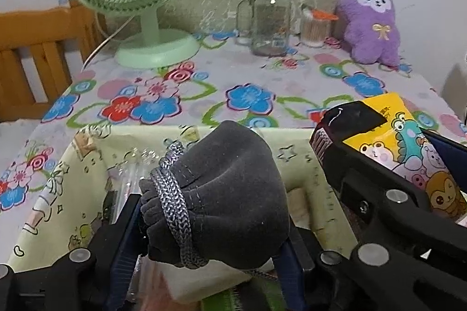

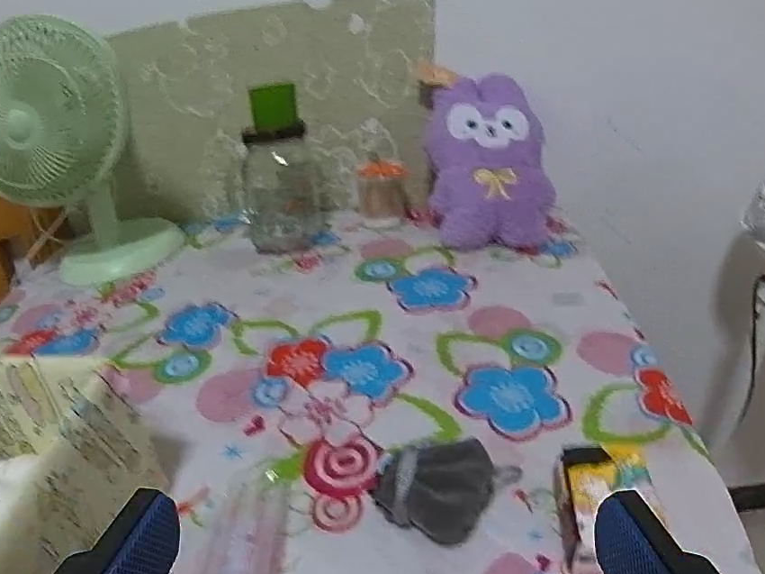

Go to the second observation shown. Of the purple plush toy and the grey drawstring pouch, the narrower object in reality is the grey drawstring pouch.
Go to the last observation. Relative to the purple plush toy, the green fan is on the left in the image.
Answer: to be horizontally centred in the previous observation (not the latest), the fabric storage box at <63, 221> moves right.
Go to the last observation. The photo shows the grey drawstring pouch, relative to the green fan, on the right.
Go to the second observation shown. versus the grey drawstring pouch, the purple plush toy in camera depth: farther
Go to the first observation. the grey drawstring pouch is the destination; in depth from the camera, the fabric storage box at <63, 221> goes closer
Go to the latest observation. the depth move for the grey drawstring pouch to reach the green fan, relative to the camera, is farther
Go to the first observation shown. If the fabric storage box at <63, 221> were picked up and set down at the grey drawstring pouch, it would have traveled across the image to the right.
